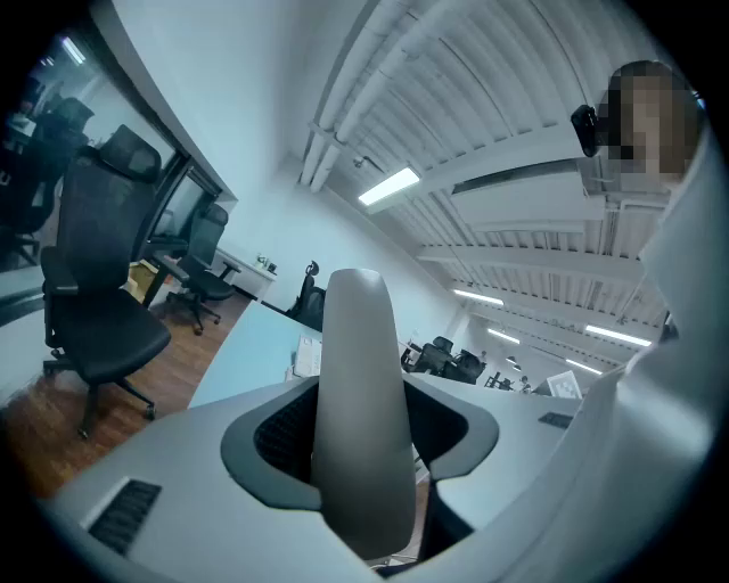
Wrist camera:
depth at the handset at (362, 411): 0.08 meters.
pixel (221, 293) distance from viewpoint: 1.29 meters.
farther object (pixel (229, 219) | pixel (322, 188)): Pixel (322, 188).
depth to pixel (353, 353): 0.10 meters.
